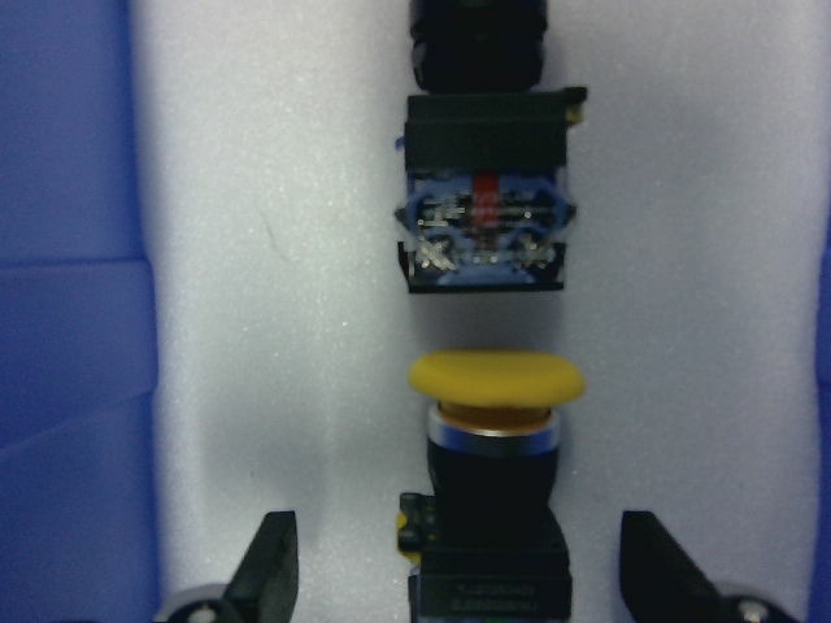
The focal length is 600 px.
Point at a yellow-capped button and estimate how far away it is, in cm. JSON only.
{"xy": [491, 379], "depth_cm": 13.0}
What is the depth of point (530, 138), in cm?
11.8
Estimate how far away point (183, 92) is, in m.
0.148
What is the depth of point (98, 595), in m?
0.132
